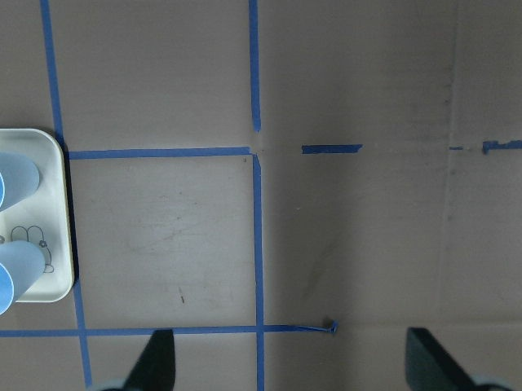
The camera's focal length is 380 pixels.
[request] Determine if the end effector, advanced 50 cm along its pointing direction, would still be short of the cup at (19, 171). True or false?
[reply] false
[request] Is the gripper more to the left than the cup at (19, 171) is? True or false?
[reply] false
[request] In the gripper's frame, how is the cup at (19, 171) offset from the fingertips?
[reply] left: 29.0 cm, up: 5.8 cm and forward: 27.5 cm
